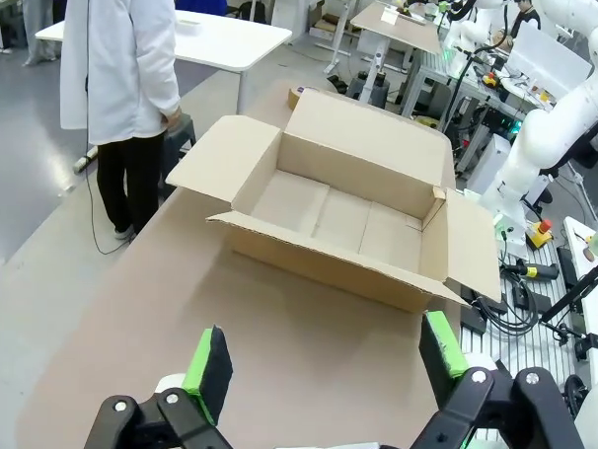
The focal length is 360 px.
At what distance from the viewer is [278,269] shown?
60.3 cm

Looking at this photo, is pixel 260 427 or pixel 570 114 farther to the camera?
pixel 570 114

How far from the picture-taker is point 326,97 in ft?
2.434

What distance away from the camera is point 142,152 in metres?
1.189

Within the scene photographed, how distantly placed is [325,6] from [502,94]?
2821 mm

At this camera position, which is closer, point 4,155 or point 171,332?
point 171,332

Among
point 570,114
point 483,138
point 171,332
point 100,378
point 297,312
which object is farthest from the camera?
point 483,138

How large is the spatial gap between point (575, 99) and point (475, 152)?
191.6cm

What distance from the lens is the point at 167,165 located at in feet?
5.357

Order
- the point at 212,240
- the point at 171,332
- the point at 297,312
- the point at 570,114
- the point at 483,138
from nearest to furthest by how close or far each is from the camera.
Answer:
the point at 171,332 < the point at 297,312 < the point at 212,240 < the point at 570,114 < the point at 483,138

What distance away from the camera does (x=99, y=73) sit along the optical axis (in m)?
0.880

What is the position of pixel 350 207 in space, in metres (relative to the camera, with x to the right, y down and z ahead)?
(0.108, -0.035, 0.740)

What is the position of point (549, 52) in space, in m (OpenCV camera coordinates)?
(1.660, -1.140, 1.758)

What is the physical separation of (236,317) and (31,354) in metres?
1.241

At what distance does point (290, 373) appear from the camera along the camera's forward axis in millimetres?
485

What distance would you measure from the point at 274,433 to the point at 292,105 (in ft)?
2.687

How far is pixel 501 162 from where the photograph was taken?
2.087 meters

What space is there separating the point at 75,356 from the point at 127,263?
0.592ft

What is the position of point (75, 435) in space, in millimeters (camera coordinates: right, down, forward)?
(-298, 281, 349)

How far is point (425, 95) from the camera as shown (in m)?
2.829

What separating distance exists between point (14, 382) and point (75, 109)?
110.7 centimetres

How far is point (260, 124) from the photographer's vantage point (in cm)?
69.0

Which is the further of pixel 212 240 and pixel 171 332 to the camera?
pixel 212 240
